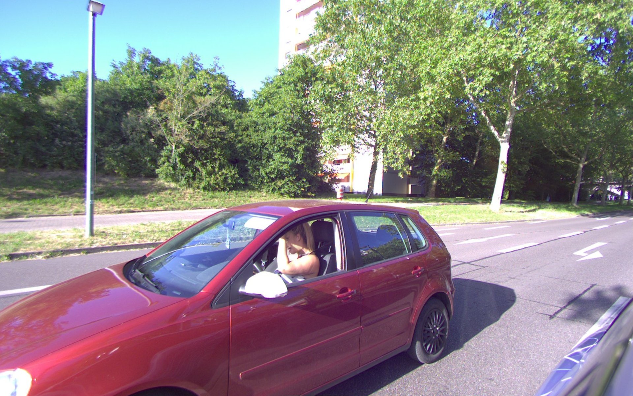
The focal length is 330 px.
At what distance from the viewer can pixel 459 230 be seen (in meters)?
13.8

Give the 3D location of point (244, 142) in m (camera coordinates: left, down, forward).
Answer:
(4.55, -3.31, 21.91)

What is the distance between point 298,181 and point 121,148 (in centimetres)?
1071

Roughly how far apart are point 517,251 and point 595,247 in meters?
2.91

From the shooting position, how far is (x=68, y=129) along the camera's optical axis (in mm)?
17944

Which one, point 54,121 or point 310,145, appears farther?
point 310,145

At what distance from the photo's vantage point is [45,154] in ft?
57.0

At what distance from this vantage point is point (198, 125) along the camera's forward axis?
18753 mm

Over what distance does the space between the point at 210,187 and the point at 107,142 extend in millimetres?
6203

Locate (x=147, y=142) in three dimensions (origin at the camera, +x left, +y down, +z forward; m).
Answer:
(9.69, -2.91, 19.22)

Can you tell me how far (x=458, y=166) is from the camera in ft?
132

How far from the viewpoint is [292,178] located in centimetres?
2263

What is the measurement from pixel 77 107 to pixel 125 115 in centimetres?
310

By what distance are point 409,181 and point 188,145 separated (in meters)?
39.7

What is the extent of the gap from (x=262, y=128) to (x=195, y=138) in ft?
16.0

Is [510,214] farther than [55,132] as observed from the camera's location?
Yes

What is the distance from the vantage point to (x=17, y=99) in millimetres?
16615

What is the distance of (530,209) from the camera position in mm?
25855

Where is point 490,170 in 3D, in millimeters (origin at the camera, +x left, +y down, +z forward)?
(-23657, -3018, 43404)

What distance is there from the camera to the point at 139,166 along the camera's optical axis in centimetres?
1926

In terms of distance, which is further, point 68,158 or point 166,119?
point 166,119
